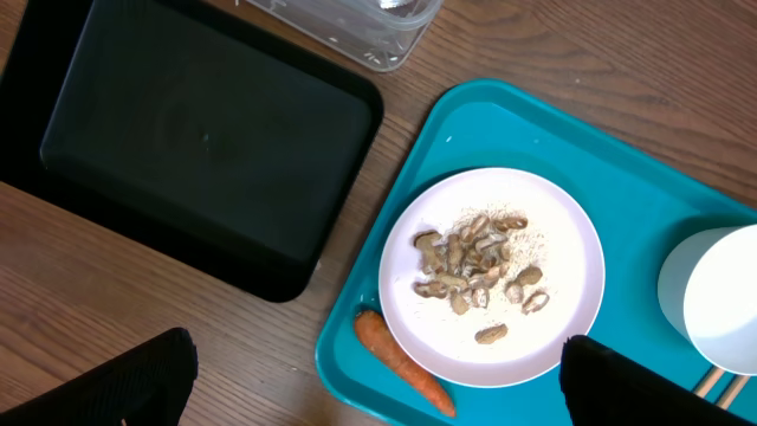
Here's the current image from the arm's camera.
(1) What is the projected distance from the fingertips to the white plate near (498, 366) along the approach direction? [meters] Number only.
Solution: 0.172
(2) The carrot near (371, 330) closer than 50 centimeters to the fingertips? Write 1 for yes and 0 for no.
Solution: 1
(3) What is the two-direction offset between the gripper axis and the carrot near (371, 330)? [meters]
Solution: left 0.006; down 0.151
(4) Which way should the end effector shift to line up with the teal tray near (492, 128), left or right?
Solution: right
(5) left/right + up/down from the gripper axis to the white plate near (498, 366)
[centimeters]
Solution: right 10.4; down 19.5
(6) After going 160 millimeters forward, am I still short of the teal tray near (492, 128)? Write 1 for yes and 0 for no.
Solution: 1
